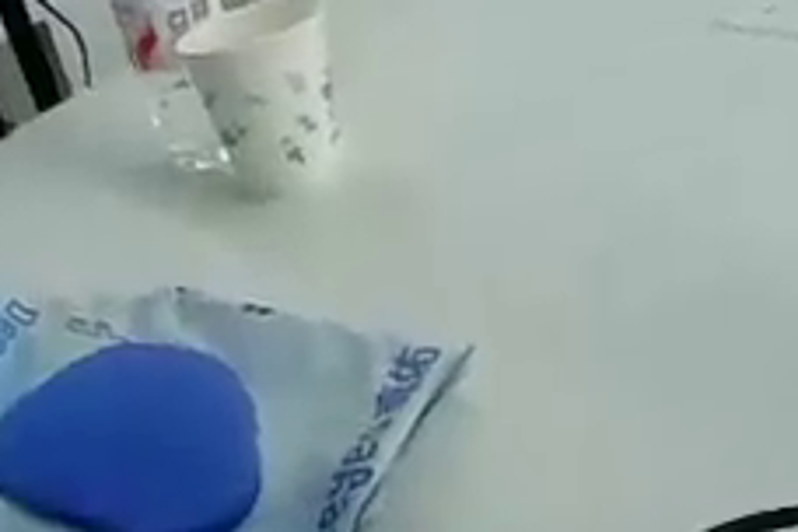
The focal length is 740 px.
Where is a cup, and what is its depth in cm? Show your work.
Location: (260, 68)
Edge pixels: (212, 118), (332, 78)
Span in the image = √((332 - 212)² + (118 - 78)²) = 126 px
True span ≈ 5.8 cm
Depth = focal length × true span / span in the image = 740 × 5.8 / 126 = 34.1 cm
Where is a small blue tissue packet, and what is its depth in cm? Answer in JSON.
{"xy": [134, 470], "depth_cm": 20.5}
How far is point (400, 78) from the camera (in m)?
0.449
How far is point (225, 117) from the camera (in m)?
0.325
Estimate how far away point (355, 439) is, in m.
0.200
